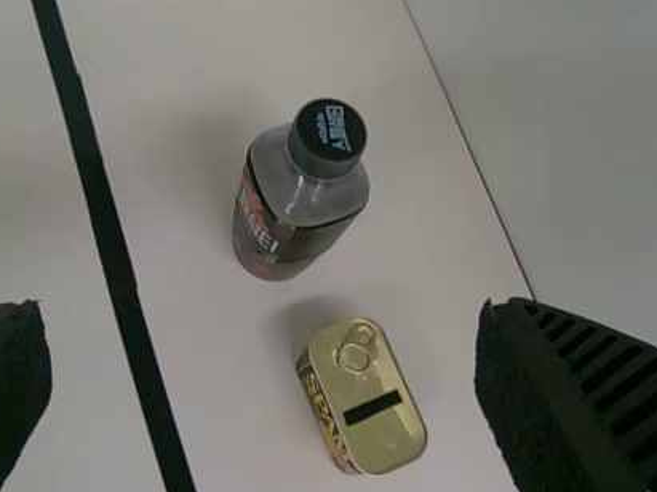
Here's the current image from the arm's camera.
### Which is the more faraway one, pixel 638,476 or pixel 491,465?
pixel 491,465

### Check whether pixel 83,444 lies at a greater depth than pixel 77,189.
No.

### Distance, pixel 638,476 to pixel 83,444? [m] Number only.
0.386

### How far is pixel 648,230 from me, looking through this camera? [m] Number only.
0.415

